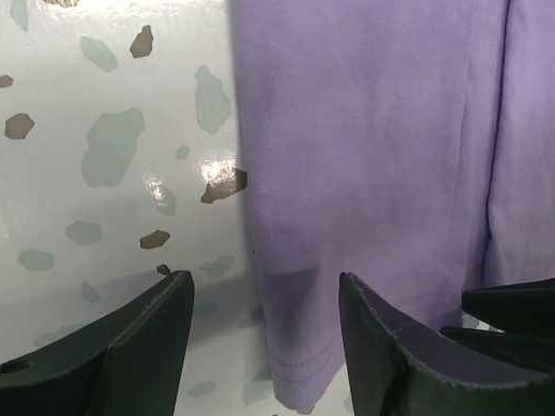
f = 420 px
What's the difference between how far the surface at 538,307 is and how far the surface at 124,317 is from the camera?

8.0 cm

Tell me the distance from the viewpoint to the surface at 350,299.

12.0 cm

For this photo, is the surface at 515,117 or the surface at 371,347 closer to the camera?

The surface at 371,347

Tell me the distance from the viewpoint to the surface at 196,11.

13.6 cm

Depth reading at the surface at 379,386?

8.6 cm

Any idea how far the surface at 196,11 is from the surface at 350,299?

10.2 cm

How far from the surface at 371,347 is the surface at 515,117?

17.3 cm

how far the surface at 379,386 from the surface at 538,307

13.2 cm

